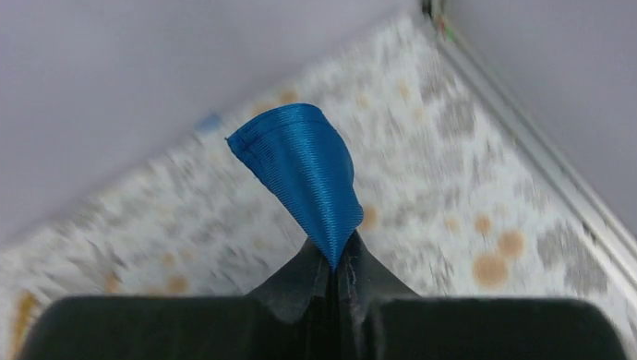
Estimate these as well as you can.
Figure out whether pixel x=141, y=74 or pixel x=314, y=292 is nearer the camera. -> It looks like pixel x=314, y=292 is nearer.
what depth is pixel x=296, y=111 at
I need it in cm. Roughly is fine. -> Roughly 13cm.
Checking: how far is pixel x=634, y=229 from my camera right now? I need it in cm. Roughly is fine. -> Roughly 45cm from the viewpoint.
